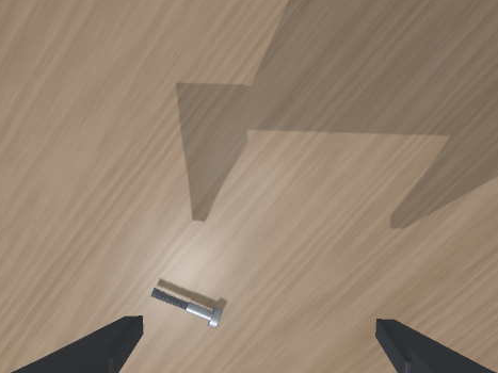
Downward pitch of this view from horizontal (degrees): 74
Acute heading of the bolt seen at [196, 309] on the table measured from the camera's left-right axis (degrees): 24
